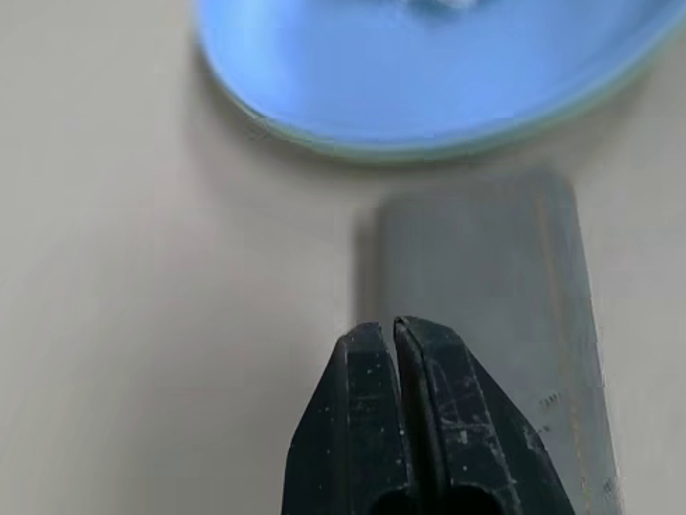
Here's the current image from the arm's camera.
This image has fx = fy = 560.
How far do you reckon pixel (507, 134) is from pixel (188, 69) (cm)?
about 14.9 centimeters
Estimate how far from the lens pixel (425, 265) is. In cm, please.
about 15.2 centimeters
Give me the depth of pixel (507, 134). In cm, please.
about 17.8 centimeters
